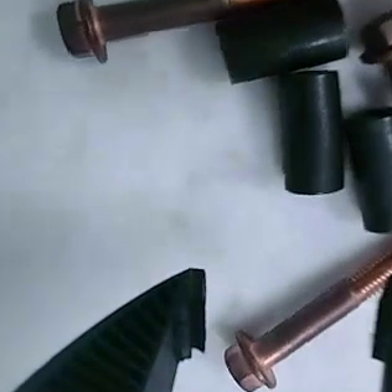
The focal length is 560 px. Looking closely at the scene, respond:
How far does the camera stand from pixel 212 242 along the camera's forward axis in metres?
0.18

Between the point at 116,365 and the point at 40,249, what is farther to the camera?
the point at 40,249

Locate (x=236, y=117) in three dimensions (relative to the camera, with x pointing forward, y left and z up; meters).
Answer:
(0.169, -0.012, 0.024)

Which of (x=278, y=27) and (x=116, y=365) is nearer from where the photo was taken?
(x=116, y=365)

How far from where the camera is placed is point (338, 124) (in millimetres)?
155

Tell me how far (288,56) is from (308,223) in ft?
0.18

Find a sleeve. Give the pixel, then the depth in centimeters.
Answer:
[280,36], 14.9 centimeters

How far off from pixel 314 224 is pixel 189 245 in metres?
0.04

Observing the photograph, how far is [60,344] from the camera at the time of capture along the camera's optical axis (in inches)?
7.47

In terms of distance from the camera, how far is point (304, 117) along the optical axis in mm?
154

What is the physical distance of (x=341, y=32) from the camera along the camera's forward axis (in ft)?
0.49

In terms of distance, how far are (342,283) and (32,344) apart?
10.4cm

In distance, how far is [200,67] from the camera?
0.17 m

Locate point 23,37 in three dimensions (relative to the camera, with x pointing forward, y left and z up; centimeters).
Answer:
(16.8, 5.0, 4.6)

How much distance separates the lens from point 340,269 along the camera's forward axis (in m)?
0.18

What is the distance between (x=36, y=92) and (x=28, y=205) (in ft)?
0.11

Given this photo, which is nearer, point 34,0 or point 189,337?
point 189,337

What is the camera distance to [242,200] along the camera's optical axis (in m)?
0.17
